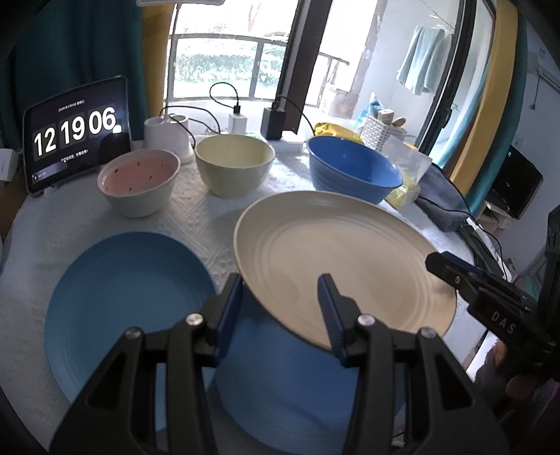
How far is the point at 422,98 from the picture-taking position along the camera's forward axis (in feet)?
4.465

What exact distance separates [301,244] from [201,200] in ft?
0.574

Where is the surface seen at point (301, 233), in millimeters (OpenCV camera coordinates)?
(22, 8, 204)

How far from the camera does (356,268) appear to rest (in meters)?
0.188

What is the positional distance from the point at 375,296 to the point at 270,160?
0.215 m

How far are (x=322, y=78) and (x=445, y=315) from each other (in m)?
2.419

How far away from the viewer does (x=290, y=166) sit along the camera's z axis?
41.9cm

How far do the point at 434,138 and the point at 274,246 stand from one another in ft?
3.890

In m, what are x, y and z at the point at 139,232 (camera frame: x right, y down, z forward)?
(-0.144, 0.007, 0.189)

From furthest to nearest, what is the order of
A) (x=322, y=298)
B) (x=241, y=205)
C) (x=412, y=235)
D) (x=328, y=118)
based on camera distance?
(x=328, y=118) > (x=241, y=205) > (x=412, y=235) > (x=322, y=298)

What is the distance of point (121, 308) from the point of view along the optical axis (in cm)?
15.4

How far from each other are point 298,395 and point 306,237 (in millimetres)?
147

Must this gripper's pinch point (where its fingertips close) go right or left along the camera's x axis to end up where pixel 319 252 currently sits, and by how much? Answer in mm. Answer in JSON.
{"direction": "right", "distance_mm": 38}

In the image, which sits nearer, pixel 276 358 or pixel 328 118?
pixel 276 358

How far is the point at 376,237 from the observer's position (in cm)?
21.4

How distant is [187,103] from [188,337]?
1.988 metres

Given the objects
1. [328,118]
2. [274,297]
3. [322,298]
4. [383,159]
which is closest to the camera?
[322,298]

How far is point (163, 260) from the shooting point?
0.190 meters

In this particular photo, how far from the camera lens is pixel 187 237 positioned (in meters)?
0.244

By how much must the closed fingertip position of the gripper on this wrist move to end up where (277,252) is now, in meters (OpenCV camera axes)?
(-0.001, -0.012, 0.049)

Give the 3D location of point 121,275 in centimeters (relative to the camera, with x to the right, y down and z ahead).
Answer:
(-16.3, 5.2, 17.5)

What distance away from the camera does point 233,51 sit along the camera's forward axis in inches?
54.02

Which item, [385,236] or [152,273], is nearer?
[152,273]

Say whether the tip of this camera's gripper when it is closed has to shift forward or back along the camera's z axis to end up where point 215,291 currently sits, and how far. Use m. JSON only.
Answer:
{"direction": "forward", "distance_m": 0.027}

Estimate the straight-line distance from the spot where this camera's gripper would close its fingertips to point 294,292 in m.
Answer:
0.030

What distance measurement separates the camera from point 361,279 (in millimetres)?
180

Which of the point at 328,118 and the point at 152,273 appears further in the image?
the point at 328,118
